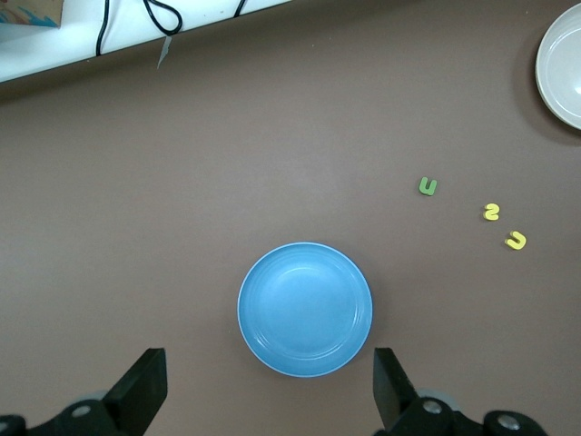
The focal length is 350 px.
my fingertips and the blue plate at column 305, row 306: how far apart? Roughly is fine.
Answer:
about 15 inches
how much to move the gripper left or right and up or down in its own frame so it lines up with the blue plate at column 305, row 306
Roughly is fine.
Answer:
right: 1 inch; down: 4 inches
